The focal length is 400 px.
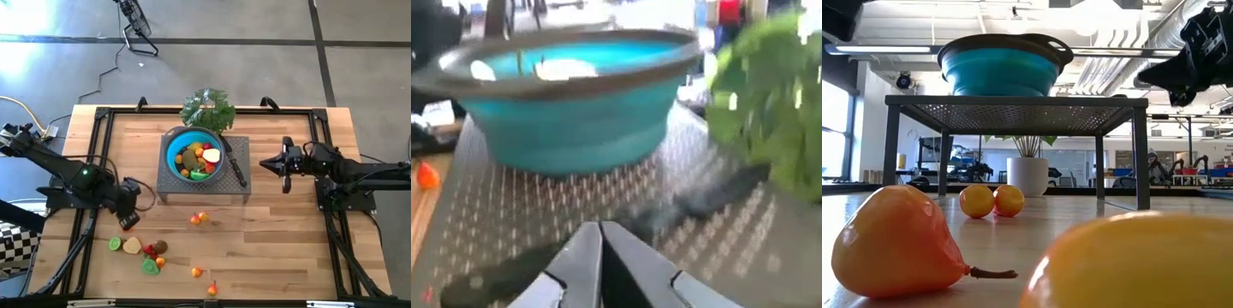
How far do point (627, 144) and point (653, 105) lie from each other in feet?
0.101

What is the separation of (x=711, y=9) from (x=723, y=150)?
7.227 feet

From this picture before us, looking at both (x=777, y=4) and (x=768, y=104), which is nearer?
(x=768, y=104)

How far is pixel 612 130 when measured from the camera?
0.246 meters

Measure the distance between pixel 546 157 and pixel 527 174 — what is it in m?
0.037

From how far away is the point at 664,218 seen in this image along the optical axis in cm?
21.7

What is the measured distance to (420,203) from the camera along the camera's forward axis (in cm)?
51.8

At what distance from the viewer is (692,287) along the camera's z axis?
0.228ft

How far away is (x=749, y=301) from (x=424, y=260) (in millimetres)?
157

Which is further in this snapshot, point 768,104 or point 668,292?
point 768,104

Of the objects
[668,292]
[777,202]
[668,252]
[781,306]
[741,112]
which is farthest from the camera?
[741,112]

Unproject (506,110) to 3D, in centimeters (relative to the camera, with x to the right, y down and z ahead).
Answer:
(-6.4, -2.5, 22.3)

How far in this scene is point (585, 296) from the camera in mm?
64

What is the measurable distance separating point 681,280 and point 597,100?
0.522 feet

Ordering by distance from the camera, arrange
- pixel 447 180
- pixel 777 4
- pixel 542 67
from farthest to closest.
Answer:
pixel 777 4 > pixel 542 67 > pixel 447 180

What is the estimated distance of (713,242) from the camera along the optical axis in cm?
20.7

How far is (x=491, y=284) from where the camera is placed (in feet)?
0.536

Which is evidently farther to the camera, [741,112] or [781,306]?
[741,112]

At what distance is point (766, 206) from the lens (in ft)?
0.776

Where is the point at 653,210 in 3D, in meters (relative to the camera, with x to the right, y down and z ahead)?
(0.020, 0.032, 0.223)

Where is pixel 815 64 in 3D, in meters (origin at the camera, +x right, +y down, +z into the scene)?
(0.125, -0.057, 0.272)

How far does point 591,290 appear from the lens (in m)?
0.067

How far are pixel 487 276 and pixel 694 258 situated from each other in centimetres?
9.8
